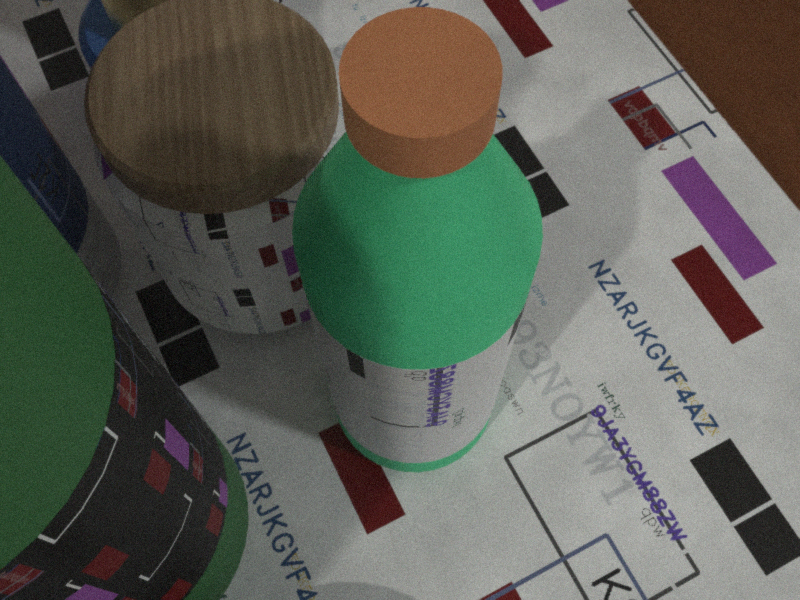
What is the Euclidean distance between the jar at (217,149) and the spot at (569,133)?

0.185 metres

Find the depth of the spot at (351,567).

0.301 metres

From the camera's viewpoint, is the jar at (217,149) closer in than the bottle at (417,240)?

no

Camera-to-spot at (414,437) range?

0.270 metres

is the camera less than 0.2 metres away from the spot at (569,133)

no

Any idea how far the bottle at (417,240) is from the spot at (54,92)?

0.280 metres

